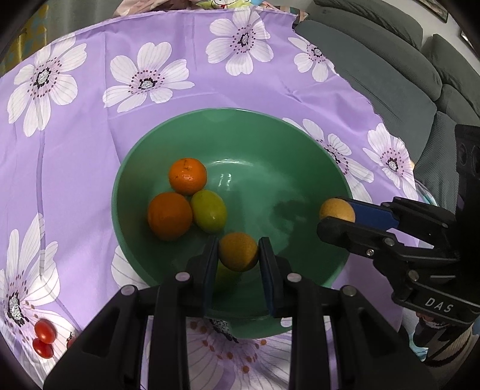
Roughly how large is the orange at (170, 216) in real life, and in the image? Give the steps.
Physical size: about 4.3 cm
Opposite edges: (154, 197), (185, 233)
Size in pixels = sqrt((185 - 154)^2 + (233 - 197)^2) = 48 px
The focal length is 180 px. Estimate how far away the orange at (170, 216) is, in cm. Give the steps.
Distance from the camera = focal length * physical size / size in pixels = 180 * 4.3 / 48 = 16.1 cm
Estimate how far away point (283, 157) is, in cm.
21.9
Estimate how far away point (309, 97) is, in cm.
47.4
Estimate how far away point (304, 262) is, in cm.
15.4
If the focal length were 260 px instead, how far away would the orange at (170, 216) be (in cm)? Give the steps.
Distance from the camera = focal length * physical size / size in pixels = 260 * 4.3 / 48 = 23.3 cm
